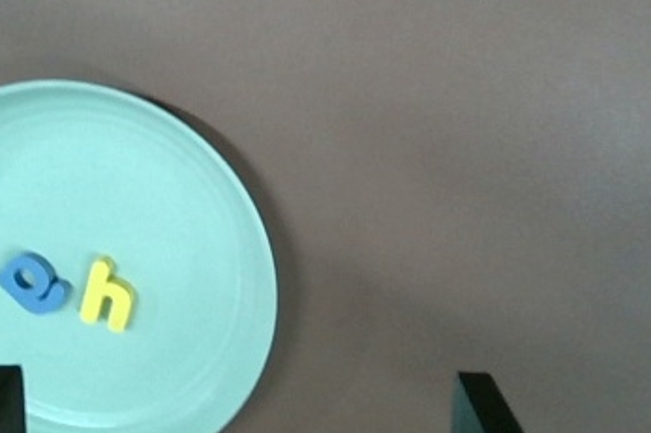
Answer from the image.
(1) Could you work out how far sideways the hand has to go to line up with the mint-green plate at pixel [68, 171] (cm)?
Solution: left 9.6 centimetres
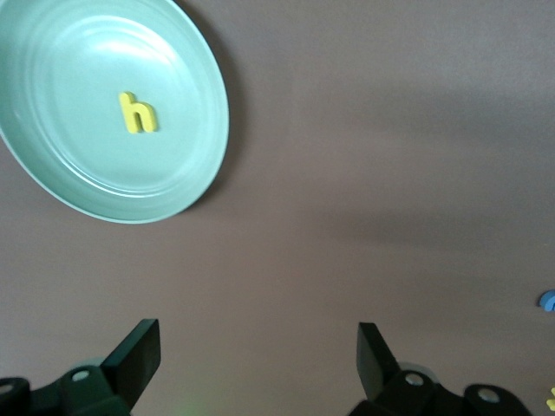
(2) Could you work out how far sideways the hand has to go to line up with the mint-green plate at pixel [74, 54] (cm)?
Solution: left 15.9 centimetres
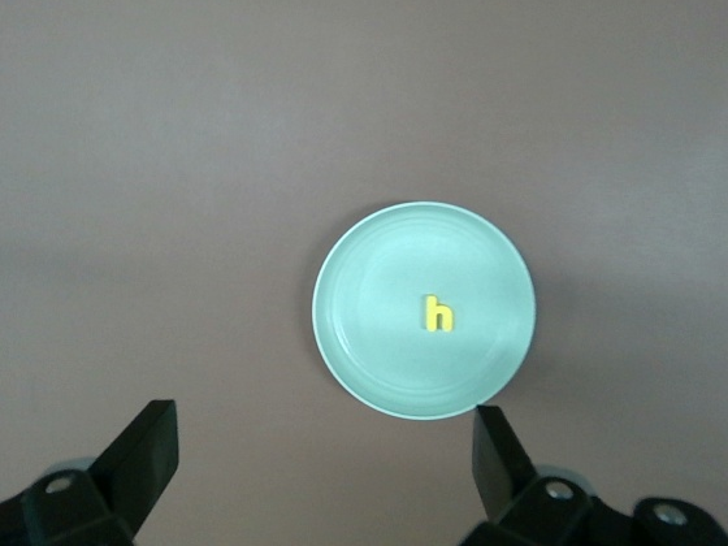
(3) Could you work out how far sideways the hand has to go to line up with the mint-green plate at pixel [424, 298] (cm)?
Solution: right 7.3 centimetres
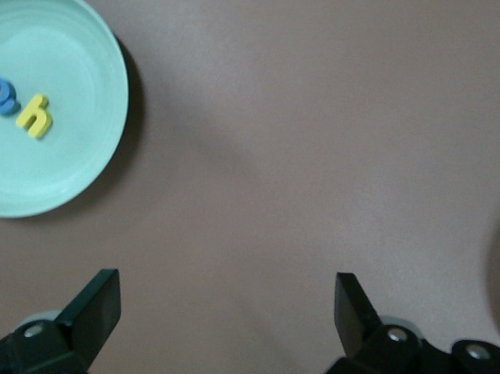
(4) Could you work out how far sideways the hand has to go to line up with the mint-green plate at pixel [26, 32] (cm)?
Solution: left 19.2 centimetres
